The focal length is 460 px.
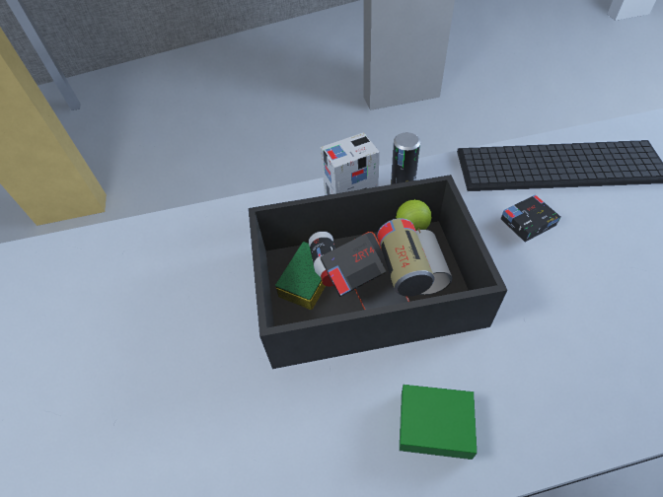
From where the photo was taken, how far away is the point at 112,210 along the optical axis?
6.183 ft

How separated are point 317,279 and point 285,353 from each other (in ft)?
0.49

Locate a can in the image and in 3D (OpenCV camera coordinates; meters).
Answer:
(405,257), at (0.117, 0.015, 0.725)

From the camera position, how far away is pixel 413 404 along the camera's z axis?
680 mm

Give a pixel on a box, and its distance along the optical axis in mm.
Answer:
(349, 165), 841 mm

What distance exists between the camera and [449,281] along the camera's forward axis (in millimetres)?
799

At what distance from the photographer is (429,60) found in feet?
6.77

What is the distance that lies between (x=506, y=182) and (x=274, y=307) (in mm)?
558

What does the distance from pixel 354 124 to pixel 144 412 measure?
5.539 ft

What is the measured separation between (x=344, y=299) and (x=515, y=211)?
15.25 inches

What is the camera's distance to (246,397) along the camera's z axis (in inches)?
29.10

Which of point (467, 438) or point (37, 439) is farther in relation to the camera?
point (37, 439)

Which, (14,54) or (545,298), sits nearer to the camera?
(545,298)

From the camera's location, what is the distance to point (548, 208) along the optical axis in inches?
35.81

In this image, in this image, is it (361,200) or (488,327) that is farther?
(361,200)

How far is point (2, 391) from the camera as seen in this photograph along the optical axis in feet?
2.52

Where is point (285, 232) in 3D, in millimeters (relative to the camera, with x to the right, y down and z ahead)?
(-88, -31, 881)

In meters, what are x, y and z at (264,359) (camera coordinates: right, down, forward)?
(-0.112, 0.188, 0.778)

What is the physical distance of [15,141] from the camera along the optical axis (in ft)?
5.10
